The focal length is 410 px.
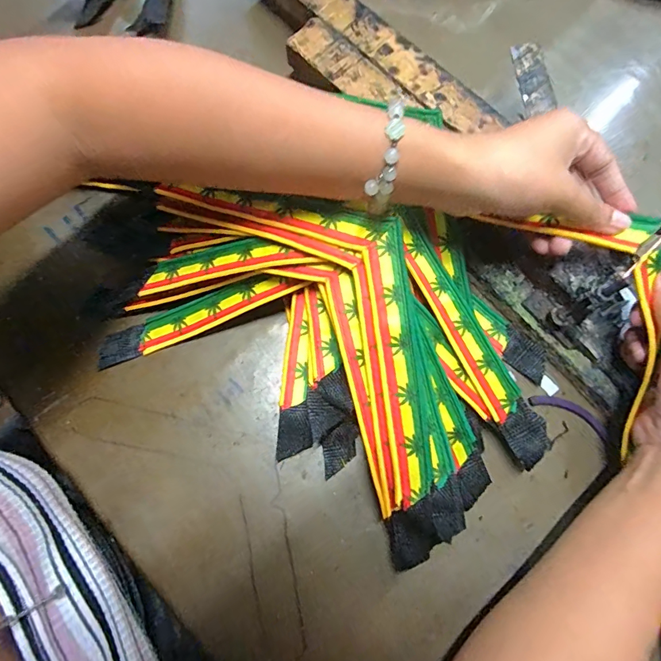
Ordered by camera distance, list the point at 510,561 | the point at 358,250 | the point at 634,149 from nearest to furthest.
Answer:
the point at 358,250, the point at 510,561, the point at 634,149

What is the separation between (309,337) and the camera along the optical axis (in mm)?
302

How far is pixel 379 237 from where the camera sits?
26.8 cm

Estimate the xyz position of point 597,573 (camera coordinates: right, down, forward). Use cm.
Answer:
(15.3, 14.0, 23.7)

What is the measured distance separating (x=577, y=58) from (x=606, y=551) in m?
0.411

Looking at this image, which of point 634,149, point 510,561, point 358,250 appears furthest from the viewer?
point 634,149

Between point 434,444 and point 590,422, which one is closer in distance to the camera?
point 434,444

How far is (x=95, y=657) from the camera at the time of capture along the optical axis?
0.713 feet

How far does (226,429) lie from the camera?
31.6 cm

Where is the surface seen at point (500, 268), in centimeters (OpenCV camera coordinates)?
(13.4, -4.9, 32.5)

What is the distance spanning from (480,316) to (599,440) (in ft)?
0.419

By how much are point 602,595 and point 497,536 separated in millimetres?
76

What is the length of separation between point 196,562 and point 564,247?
33.5 cm

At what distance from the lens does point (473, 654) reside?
0.246 meters

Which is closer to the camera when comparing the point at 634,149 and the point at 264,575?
the point at 264,575

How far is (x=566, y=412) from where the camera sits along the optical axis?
0.318 m

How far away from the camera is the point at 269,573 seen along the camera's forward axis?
0.963ft

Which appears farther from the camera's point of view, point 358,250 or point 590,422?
point 590,422

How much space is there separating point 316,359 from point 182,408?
0.114 meters

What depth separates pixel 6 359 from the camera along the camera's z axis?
1.045 ft

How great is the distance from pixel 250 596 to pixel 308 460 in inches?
3.92

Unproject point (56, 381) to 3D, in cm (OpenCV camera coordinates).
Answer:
(-21.4, 4.0, 32.2)

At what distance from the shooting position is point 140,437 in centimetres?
31.4
